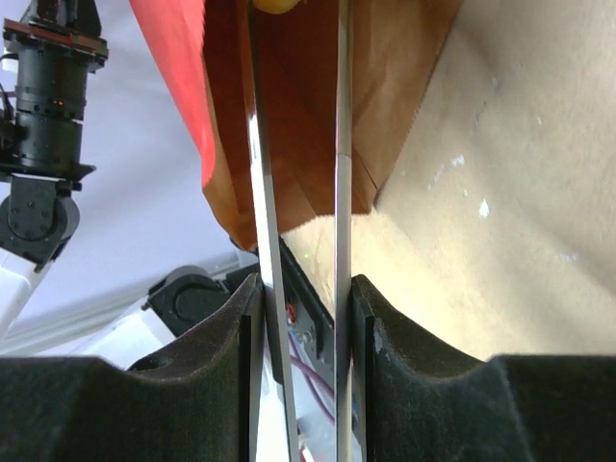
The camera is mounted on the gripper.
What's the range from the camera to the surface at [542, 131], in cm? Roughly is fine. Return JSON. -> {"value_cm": 12}
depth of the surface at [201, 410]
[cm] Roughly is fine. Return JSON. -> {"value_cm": 6}
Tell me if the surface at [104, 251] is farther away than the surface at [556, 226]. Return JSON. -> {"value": true}
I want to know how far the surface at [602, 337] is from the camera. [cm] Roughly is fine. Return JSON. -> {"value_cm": 13}
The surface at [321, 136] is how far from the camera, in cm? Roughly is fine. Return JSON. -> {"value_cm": 23}
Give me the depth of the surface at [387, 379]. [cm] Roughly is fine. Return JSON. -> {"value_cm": 8}
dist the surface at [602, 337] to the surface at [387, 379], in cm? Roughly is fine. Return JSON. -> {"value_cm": 9}
